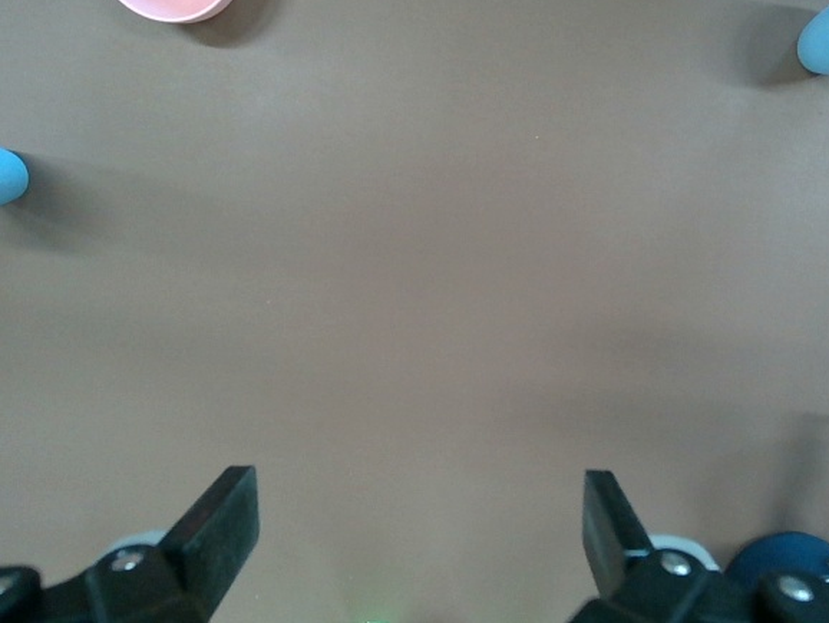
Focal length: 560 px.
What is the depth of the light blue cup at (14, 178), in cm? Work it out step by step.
Physical size ≈ 4.8 cm
Opposite edges: (14, 154), (14, 200)
Size in pixels = 200 - 154 = 46 px
Distance from the camera = focal length * physical size / size in pixels = 560 * 4.8 / 46 = 58.4 cm
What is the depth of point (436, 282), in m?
0.599
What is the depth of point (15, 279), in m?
0.607
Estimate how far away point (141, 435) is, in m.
0.643
